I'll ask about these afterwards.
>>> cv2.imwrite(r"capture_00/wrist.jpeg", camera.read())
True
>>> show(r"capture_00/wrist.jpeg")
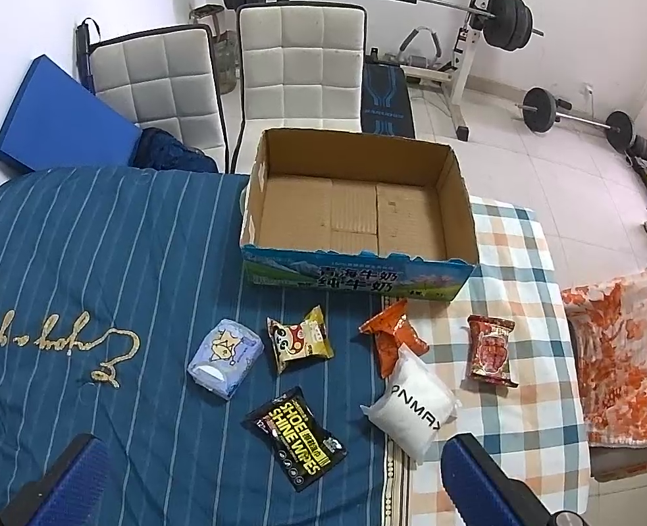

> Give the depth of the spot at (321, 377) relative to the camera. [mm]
539 mm.
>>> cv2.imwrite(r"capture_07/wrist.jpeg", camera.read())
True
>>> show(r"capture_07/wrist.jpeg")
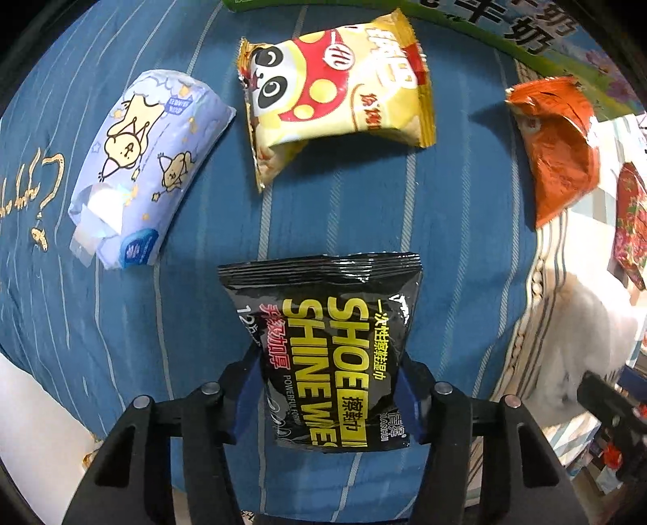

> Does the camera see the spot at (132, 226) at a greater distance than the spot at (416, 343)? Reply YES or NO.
NO.
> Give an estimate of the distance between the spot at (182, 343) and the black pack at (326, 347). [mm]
78 mm.
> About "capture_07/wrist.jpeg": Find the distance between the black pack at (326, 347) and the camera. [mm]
83 mm.
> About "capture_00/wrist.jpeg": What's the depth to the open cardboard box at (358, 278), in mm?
573 mm.
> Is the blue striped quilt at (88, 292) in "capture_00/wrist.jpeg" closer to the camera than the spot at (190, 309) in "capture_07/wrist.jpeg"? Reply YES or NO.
NO.
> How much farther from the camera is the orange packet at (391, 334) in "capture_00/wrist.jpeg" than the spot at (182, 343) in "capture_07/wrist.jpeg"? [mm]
434 mm.
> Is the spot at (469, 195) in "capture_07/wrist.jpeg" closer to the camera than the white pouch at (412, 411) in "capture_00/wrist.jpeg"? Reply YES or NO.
YES.
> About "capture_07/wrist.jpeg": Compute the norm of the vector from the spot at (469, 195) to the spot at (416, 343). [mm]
70 mm.
